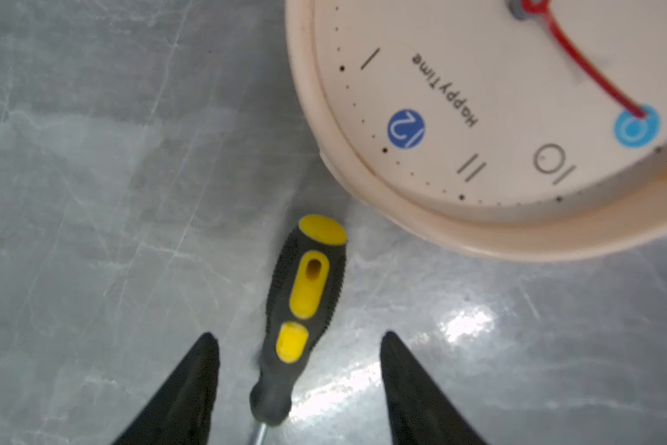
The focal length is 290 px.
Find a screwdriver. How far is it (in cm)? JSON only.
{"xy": [307, 280], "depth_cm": 10.0}
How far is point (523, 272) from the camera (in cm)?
11.3
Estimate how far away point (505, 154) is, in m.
0.08
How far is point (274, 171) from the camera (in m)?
0.12
